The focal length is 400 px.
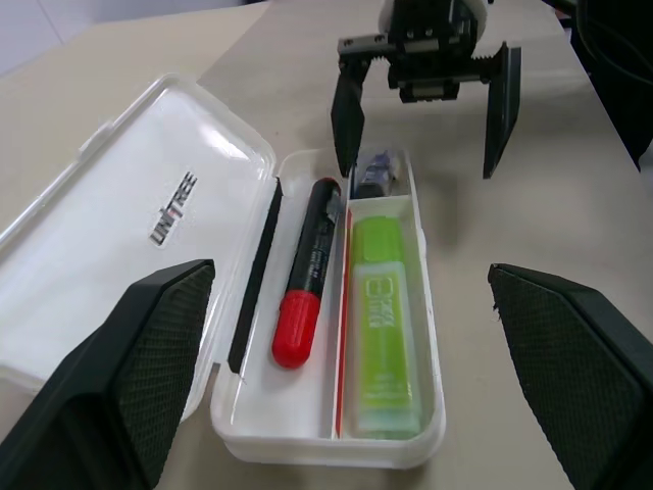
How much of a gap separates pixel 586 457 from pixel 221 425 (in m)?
0.127

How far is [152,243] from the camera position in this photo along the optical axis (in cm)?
17.4

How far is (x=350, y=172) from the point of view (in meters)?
0.255

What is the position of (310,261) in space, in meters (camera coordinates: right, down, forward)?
(-0.008, 0.008, 0.211)

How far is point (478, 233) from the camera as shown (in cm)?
21.5

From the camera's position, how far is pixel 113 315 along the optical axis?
6.8 centimetres

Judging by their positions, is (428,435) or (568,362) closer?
(568,362)

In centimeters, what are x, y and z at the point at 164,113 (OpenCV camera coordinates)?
(-8.1, -6.7, 20.1)

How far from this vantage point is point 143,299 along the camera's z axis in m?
0.071

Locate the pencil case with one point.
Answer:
(245,428)

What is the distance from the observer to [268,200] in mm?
235

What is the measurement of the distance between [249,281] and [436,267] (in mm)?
97

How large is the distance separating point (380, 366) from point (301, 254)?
75mm

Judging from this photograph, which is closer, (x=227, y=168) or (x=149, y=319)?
(x=149, y=319)

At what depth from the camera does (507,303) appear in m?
0.091

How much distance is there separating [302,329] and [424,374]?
58 mm

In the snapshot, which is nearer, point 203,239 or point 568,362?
point 568,362

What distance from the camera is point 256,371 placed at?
0.607 feet
